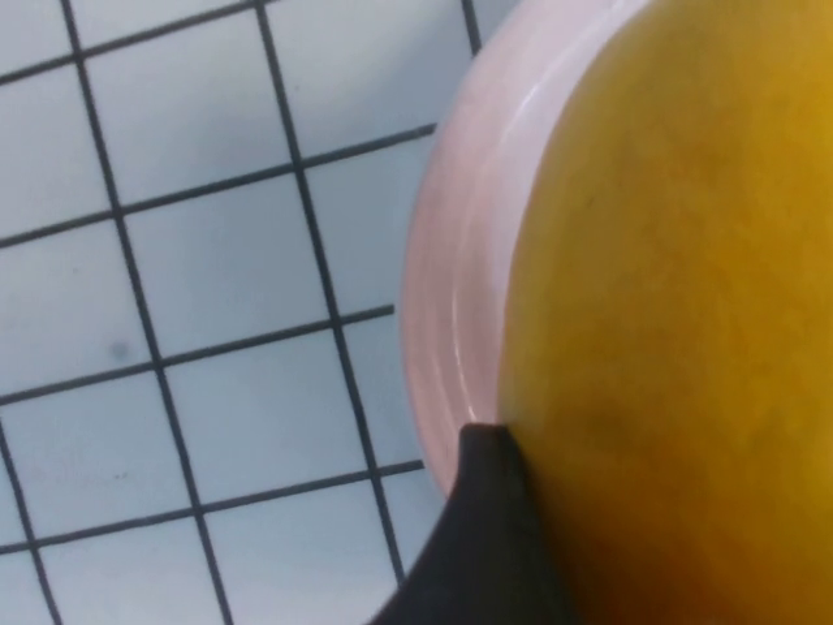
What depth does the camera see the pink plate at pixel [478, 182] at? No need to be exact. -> 0.18 meters.
